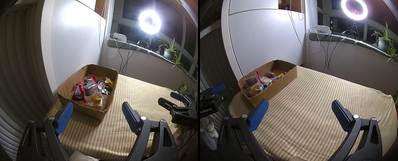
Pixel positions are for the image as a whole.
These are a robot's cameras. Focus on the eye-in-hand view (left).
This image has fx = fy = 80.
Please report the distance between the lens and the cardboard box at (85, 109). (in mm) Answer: About 194 millimeters.
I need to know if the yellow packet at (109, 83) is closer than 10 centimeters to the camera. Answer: no
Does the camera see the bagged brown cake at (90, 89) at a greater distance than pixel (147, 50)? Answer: no
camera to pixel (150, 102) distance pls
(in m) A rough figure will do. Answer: Roughly 0.30 meters from the viewpoint.
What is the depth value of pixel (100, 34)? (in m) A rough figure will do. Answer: About 0.56 meters from the camera.
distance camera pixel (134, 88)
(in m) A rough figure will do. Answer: Pixel (134, 88) sits about 0.37 meters away.
